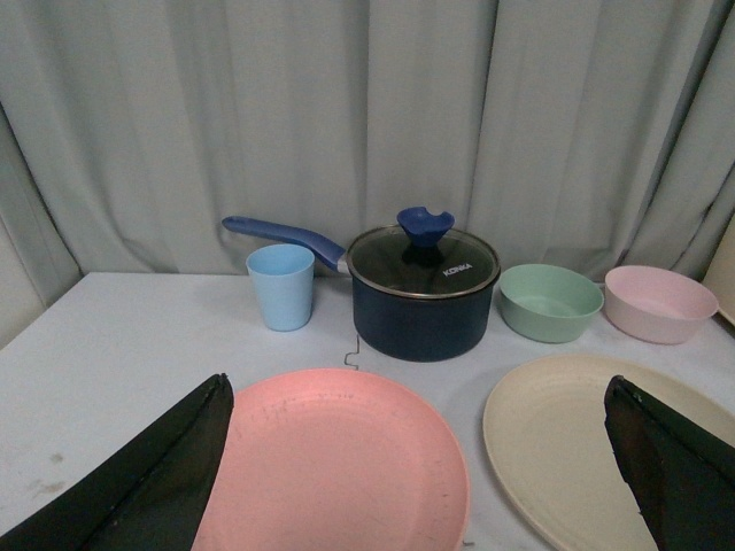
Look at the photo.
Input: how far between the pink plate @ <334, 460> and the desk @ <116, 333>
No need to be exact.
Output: The real-world distance between the pink plate @ <334, 460> and the desk @ <116, 333> is approximately 13 inches.
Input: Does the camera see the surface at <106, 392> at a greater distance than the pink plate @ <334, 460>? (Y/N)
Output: Y
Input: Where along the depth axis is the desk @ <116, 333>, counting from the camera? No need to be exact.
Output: The desk @ <116, 333> appears at a camera distance of 21 inches.
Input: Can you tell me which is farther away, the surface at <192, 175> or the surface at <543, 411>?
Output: Of the surface at <192, 175> and the surface at <543, 411>, the camera is farther from the surface at <192, 175>.
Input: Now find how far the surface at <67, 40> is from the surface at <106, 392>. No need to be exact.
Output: The estimated distance from the surface at <67, 40> to the surface at <106, 392> is 15 inches.
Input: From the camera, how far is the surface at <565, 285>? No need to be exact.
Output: Seen from the camera, the surface at <565, 285> lies at a depth of 23 inches.
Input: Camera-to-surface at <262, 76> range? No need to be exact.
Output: From where the picture was taken, the surface at <262, 76> is about 19 inches away.
